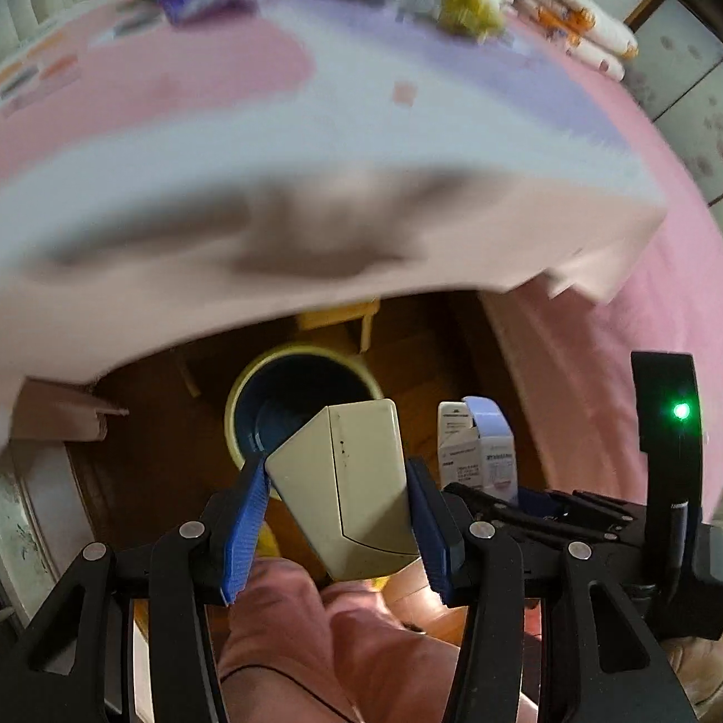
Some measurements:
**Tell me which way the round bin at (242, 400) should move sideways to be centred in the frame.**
Right

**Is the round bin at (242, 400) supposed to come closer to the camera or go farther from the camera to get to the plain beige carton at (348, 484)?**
Closer

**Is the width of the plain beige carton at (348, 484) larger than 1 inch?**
Yes

